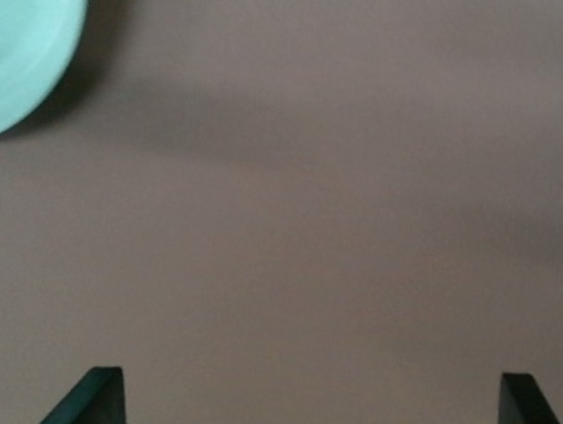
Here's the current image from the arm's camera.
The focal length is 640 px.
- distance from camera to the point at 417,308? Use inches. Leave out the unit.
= 14.4
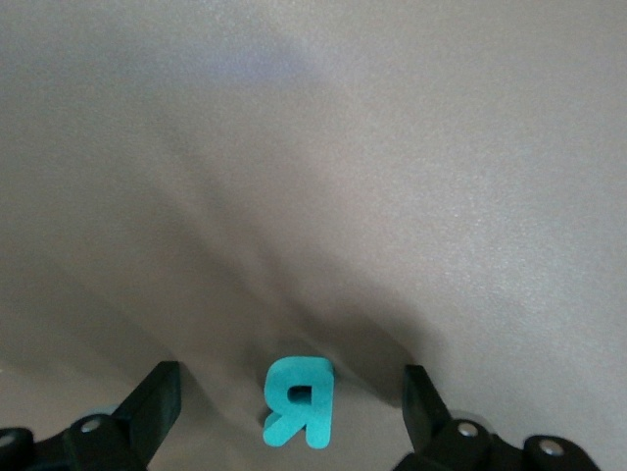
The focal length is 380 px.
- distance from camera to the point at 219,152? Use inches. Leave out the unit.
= 5.0
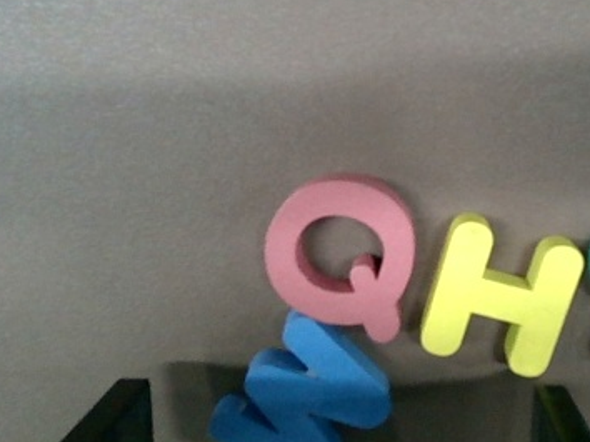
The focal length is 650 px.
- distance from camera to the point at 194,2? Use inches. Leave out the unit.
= 5.3
